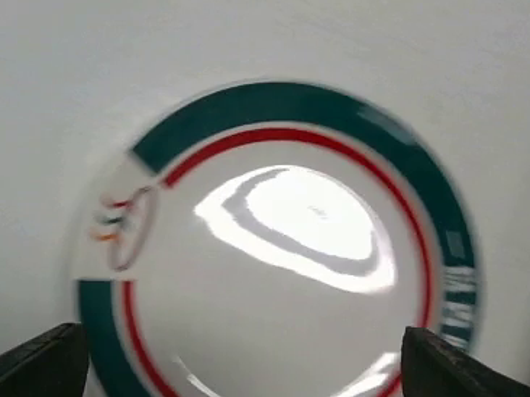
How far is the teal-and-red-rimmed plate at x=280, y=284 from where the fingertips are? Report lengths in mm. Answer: 149 mm
